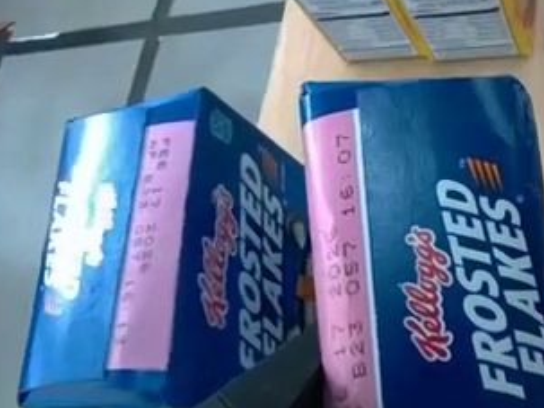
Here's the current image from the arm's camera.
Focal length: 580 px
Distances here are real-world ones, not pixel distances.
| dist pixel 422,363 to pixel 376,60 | 0.211 metres |
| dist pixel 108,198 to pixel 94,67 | 2.175 metres |
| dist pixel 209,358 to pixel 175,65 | 1.917 metres |
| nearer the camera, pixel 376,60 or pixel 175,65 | Pixel 376,60 |
